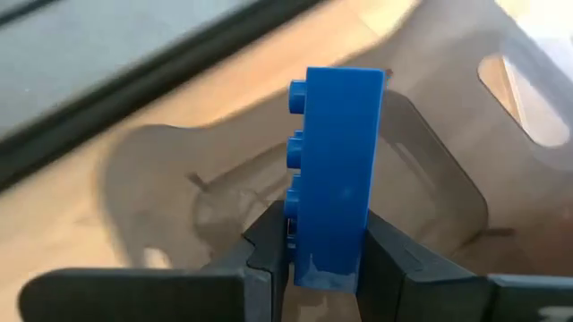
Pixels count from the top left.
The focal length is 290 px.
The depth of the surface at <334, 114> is 7.9 cm.
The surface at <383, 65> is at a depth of 19.2 cm.
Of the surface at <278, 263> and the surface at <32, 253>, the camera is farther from the surface at <32, 253>.
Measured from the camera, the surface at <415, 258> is 6.4 cm away.
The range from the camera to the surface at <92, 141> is 19.4 cm.
